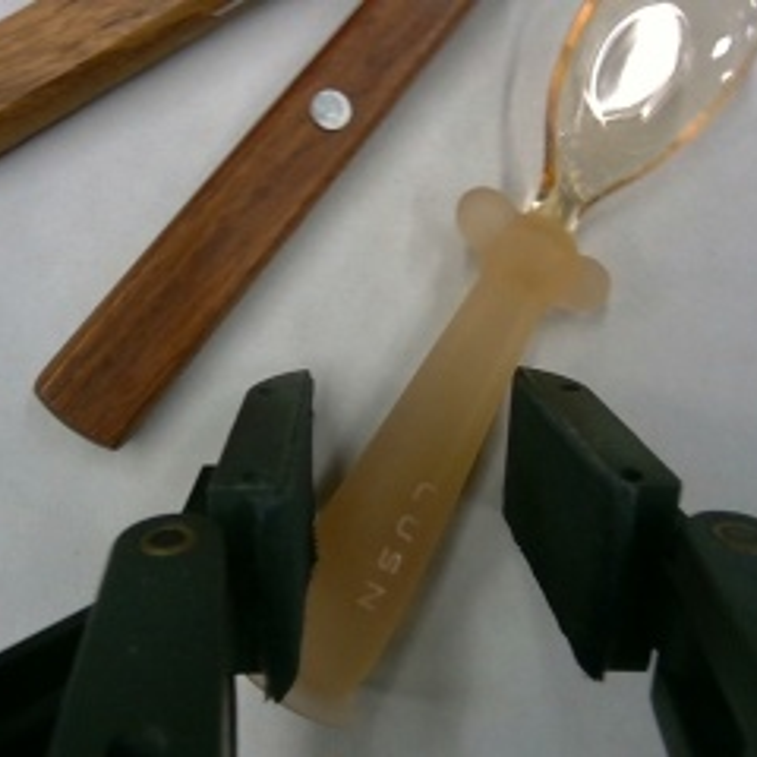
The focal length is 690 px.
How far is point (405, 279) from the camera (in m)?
0.11
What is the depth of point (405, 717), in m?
0.11
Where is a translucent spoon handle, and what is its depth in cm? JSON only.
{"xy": [386, 512], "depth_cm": 8.9}
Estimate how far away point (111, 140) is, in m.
0.12
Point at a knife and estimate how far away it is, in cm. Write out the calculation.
Pixel: (130, 348)
Endpoints: (218, 171), (289, 229)
Size in the image = sqrt((289 - 218)^2 + (229 - 171)^2) = 92 px
Real size: about 1.4 cm
Distance from the camera = focal length * real size / size in the image = 690 * 1.4 / 92 = 10.5 cm
